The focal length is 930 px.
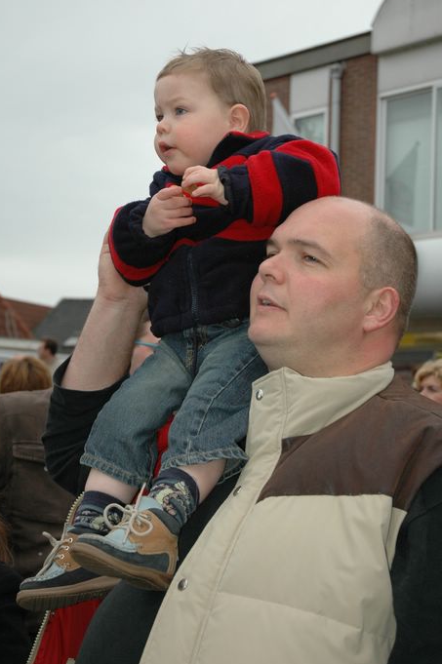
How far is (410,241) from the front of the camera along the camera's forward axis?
238cm

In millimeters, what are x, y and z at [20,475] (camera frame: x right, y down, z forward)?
(-1007, 722, 4660)

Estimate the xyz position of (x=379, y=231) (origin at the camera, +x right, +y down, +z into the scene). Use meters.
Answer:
(0.39, -0.25, 2.30)

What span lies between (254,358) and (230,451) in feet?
0.97

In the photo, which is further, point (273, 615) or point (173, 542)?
point (173, 542)

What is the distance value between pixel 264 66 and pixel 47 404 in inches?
458

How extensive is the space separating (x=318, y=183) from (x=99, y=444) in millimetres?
927

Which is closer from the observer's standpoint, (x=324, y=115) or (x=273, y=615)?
(x=273, y=615)

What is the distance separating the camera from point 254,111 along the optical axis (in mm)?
2800

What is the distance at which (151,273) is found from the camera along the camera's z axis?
2670 millimetres

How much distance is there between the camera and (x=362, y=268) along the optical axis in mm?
2270

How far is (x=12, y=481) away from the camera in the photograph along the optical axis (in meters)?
4.66

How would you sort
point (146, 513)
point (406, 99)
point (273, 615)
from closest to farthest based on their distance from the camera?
point (273, 615) → point (146, 513) → point (406, 99)

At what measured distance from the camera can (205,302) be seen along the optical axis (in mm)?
2519

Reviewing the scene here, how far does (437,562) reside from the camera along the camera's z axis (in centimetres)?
182

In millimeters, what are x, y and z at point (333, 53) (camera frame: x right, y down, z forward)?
(1785, -4440, 14720)

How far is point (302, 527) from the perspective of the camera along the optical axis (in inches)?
75.6

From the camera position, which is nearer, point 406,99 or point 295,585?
point 295,585

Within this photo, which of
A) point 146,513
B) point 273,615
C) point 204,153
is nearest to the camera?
point 273,615

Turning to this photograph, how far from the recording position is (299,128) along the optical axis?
1529 cm

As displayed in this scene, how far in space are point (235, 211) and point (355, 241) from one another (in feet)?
1.06

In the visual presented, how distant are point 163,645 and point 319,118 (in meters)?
13.8

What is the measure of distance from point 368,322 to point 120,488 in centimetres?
82
